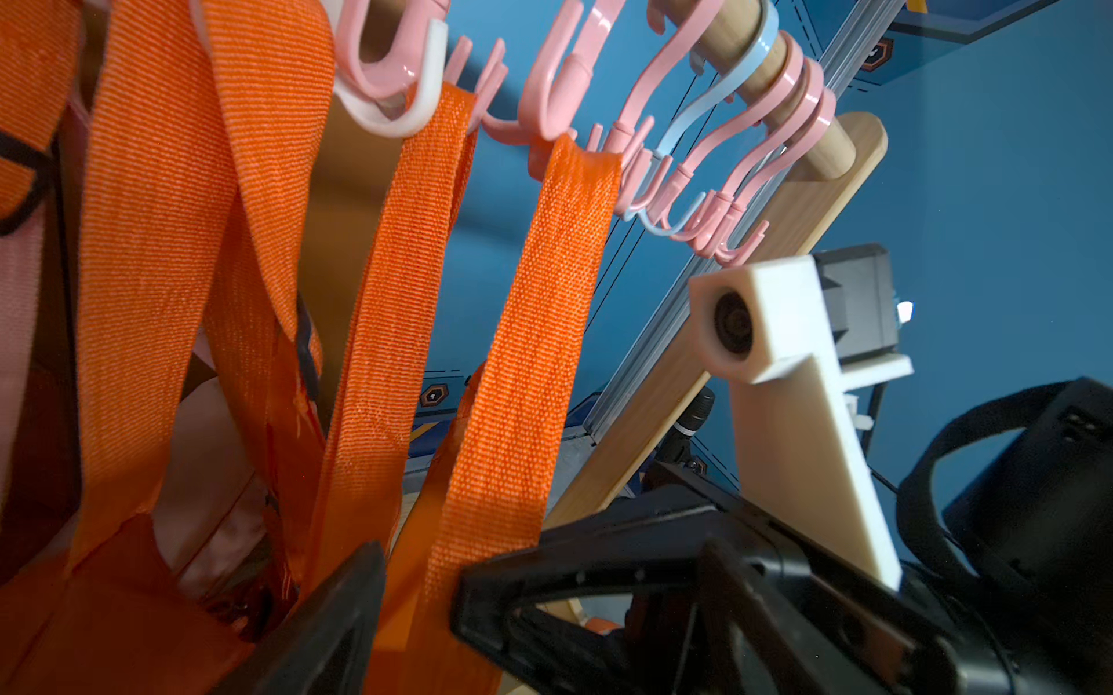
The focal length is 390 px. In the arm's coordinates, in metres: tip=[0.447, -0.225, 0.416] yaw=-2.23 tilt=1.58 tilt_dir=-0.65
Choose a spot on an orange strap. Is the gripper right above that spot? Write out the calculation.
Orange strap: at (396, 307)
Spot straight below the gripper: (529, 584)
Error right in the image ≈ -0.064 m
Error up in the image ≈ 0.066 m
Image right, in the arm's axes = (cos(yaw), sin(yaw)) = (cos(-2.23), sin(-2.23)) = (-0.612, -0.790)
Image up, in the arm's axes = (-sin(yaw), cos(yaw)) = (0.790, -0.612)
Move = error right · image right + error up · image up = -0.064 · (-0.612, -0.790) + 0.066 · (0.790, -0.612) = (0.091, 0.010) m
Target = tip + move = (0.447, -0.225) + (0.091, 0.010) = (0.538, -0.215) m
Distance to move = √(0.091² + 0.010²) = 0.092 m
Lined up (within 0.02 m)? 0.092 ≥ 0.02, so no
